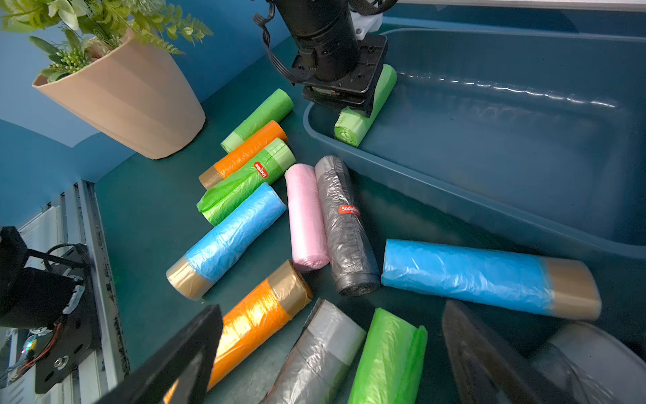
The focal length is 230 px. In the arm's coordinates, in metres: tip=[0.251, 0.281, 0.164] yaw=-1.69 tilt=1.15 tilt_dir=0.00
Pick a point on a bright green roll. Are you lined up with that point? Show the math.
Bright green roll: at (391, 364)
Going straight down, the gripper lands at: (364, 354)
Gap right in the image ~ 0.021 m
Gap up in the image ~ -0.007 m
Image right, in the arm's axes = (cos(yaw), sin(yaw)) = (cos(-1.69), sin(-1.69)) = (-0.119, -0.993)
Image up, in the arm's axes = (-sin(yaw), cos(yaw)) = (0.993, -0.119)
Move = gap right * image right + gap up * image up = 0.021 * (-0.119, -0.993) + (-0.007) * (0.993, -0.119) = (-0.009, -0.020) m
Goal = tip + move = (0.251, 0.281) + (-0.009, -0.020) = (0.242, 0.261) m
Length of the move = sqrt((-0.009)**2 + (-0.020)**2) = 0.022 m
Lined up (within 0.02 m)? 0.022 >= 0.02, so no
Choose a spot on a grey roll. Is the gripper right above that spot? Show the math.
Grey roll: at (353, 263)
Going straight down, the gripper lands at: (364, 354)
Gap right in the image ~ -0.001 m
Gap up in the image ~ 0.067 m
Image right, in the arm's axes = (cos(yaw), sin(yaw)) = (cos(-1.69), sin(-1.69)) = (-0.119, -0.993)
Image up, in the arm's axes = (-sin(yaw), cos(yaw)) = (0.993, -0.119)
Move = gap right * image right + gap up * image up = -0.001 * (-0.119, -0.993) + 0.067 * (0.993, -0.119) = (0.067, -0.007) m
Goal = tip + move = (0.251, 0.281) + (0.067, -0.007) = (0.318, 0.274) m
Length of the move = sqrt(0.067**2 + (-0.007)**2) = 0.067 m
Lined up (within 0.02 m)? 0.067 >= 0.02, so no
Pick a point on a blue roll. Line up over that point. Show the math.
Blue roll: at (220, 247)
Going straight down, the gripper lands at: (364, 354)
Gap right in the image ~ -0.162 m
Gap up in the image ~ 0.102 m
Image right, in the arm's axes = (cos(yaw), sin(yaw)) = (cos(-1.69), sin(-1.69)) = (-0.119, -0.993)
Image up, in the arm's axes = (-sin(yaw), cos(yaw)) = (0.993, -0.119)
Move = gap right * image right + gap up * image up = -0.162 * (-0.119, -0.993) + 0.102 * (0.993, -0.119) = (0.121, 0.149) m
Goal = tip + move = (0.251, 0.281) + (0.121, 0.149) = (0.372, 0.430) m
Length of the move = sqrt(0.121**2 + 0.149**2) = 0.192 m
Lined up already (within 0.02 m)? 0.192 >= 0.02, so no
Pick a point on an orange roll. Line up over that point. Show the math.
Orange roll: at (236, 159)
Going straight down, the gripper lands at: (364, 354)
Gap right in the image ~ -0.176 m
Gap up in the image ~ 0.244 m
Image right, in the arm's axes = (cos(yaw), sin(yaw)) = (cos(-1.69), sin(-1.69)) = (-0.119, -0.993)
Image up, in the arm's axes = (-sin(yaw), cos(yaw)) = (0.993, -0.119)
Move = gap right * image right + gap up * image up = -0.176 * (-0.119, -0.993) + 0.244 * (0.993, -0.119) = (0.263, 0.146) m
Goal = tip + move = (0.251, 0.281) + (0.263, 0.146) = (0.514, 0.427) m
Length of the move = sqrt(0.263**2 + 0.146**2) = 0.301 m
Lined up already (within 0.02 m)? 0.301 >= 0.02, so no
